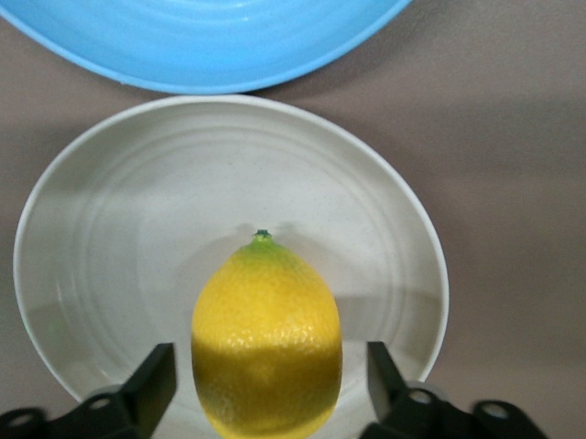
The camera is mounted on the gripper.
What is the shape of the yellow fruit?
Oval, narrowing toward the stem
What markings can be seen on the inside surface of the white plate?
It has faint curved rings that follow its rim.
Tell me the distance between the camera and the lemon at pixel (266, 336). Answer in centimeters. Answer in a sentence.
It's 12.9 centimetres away.
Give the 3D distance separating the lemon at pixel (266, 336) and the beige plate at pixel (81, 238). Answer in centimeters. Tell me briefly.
About 10.4 centimetres apart.
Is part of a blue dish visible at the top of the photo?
Yes, it is.
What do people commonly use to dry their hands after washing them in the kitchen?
A towel
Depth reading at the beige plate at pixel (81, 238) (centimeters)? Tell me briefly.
Maybe 16.7 centimetres.
